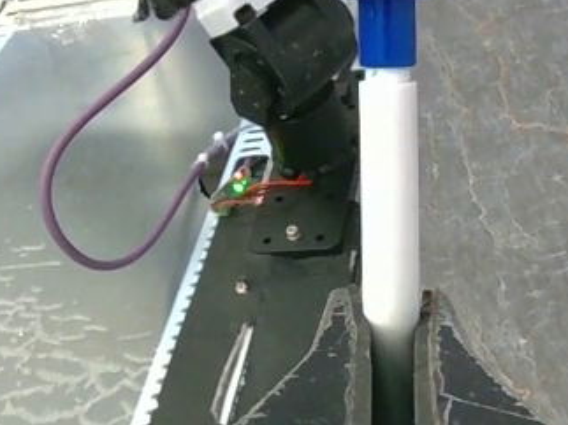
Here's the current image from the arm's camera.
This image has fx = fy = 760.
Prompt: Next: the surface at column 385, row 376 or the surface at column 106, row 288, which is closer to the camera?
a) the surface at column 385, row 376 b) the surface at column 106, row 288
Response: a

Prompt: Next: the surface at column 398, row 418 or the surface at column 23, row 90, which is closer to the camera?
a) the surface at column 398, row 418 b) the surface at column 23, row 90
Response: a

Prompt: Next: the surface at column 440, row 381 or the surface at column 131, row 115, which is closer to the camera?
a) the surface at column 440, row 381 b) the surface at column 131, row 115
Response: a

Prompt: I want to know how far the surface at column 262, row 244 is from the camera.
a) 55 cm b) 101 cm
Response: a

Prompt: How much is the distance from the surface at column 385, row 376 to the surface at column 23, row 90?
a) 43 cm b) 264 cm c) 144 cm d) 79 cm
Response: d

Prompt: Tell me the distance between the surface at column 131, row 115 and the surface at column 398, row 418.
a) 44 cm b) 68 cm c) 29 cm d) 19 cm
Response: b

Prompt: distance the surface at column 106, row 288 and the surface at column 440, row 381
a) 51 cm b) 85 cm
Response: a

